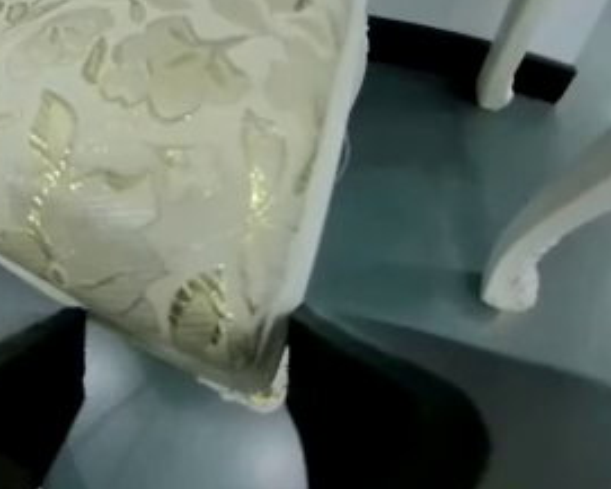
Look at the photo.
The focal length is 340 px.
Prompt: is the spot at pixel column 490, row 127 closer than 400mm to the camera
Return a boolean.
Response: False

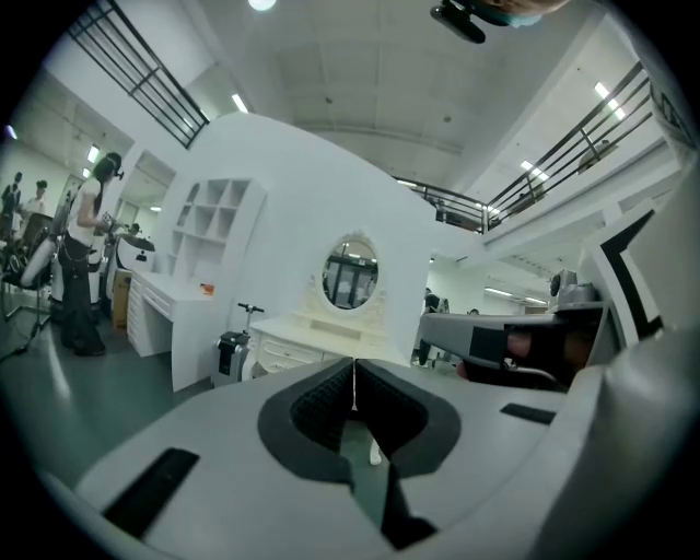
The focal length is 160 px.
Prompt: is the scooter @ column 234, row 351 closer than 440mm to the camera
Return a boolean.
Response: False

